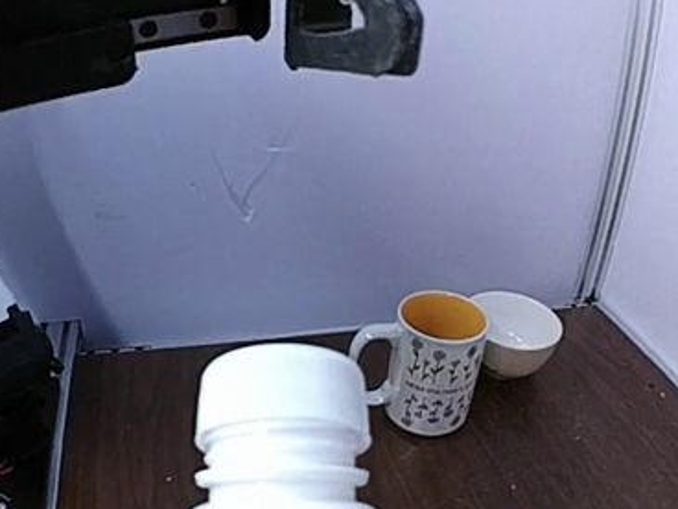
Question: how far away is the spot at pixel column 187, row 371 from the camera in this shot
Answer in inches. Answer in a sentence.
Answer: Along the camera's viewing axis, the spot at pixel column 187, row 371 is 26.1 in out.

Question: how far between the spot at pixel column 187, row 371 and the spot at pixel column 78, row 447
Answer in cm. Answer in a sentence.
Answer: A straight line from the spot at pixel column 187, row 371 to the spot at pixel column 78, row 447 would be 15.7 cm long.

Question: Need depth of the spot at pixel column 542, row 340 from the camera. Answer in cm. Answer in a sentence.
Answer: The distance from the camera to the spot at pixel column 542, row 340 is 67.4 cm.

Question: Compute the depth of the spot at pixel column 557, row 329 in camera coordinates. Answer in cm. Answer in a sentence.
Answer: Relative to the camera, the spot at pixel column 557, row 329 sits at a depth of 67.2 cm.

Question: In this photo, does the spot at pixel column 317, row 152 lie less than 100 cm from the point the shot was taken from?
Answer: Yes

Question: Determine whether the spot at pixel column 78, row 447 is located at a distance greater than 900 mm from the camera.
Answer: No

